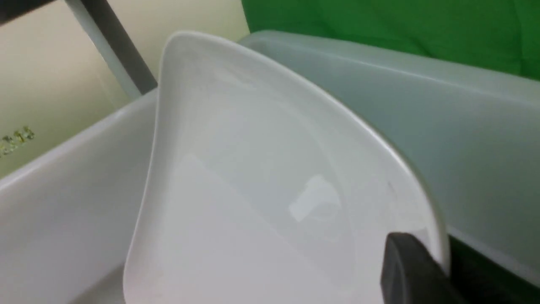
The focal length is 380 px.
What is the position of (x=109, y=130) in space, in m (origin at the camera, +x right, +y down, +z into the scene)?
(-0.163, -0.027, 0.373)

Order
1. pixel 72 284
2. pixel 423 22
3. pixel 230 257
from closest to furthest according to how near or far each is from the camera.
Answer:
pixel 230 257
pixel 423 22
pixel 72 284

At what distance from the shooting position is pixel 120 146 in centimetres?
38.3

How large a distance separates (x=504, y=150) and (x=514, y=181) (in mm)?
27

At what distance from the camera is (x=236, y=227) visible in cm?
23.9

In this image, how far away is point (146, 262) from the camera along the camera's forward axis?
310mm

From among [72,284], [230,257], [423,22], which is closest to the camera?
[230,257]

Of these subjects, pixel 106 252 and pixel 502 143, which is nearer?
pixel 502 143

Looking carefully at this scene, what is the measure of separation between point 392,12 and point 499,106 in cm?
13.3

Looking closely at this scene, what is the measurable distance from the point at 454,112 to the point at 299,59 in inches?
6.70

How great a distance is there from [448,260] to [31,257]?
15.65 inches

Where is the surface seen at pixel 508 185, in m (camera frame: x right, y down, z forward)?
(0.169, 0.020, 0.282)

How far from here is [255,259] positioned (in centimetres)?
22.9

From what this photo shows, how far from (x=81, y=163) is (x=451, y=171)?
0.34 meters

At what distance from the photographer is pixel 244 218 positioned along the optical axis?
23.3 centimetres

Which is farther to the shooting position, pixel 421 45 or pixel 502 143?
pixel 421 45

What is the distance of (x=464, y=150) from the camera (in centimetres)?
29.5

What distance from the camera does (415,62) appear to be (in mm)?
299

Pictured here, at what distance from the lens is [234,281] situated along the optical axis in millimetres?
241

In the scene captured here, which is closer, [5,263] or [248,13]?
[5,263]

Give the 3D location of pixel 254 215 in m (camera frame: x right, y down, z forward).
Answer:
(-0.014, 0.034, 0.227)

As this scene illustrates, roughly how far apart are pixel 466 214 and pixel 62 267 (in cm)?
39.4

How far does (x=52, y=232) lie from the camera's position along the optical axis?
1.229 ft
